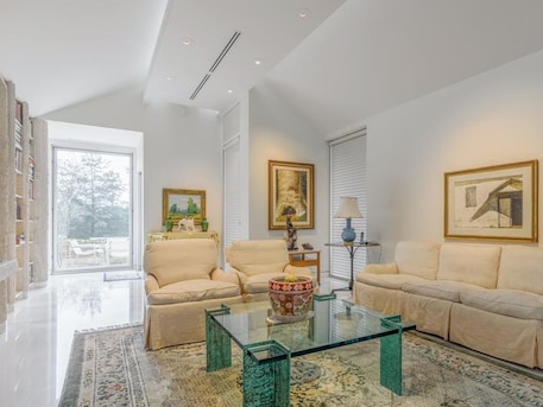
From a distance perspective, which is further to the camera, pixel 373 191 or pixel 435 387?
pixel 373 191

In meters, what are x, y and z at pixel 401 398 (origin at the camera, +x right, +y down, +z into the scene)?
(0.81, 1.22, 2.09)

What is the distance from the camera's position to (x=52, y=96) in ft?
19.3

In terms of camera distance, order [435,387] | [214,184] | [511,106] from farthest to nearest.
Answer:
[214,184], [511,106], [435,387]

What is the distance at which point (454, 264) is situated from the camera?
12.0 ft

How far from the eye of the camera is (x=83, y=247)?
8.15 m

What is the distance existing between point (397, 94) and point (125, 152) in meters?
6.26

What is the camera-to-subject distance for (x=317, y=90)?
223 inches

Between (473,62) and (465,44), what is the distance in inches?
10.3

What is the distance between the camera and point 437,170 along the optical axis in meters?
4.34

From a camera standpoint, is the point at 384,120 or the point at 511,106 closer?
the point at 511,106

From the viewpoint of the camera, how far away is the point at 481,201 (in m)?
3.75

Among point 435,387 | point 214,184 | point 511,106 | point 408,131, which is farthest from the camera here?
point 214,184

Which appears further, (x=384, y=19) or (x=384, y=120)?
(x=384, y=120)

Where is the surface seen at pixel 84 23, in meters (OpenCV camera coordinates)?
(-1.99, -1.94, 4.21)

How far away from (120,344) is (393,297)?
2690 mm

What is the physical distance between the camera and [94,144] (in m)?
8.27

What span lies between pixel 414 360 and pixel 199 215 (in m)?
5.31

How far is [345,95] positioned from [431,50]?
1.65 m

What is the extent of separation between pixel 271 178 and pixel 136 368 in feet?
12.6

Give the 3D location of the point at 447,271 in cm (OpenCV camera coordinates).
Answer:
(195, 75, 370)

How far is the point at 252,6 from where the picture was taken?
3.54 metres

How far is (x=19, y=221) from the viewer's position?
5.54 m
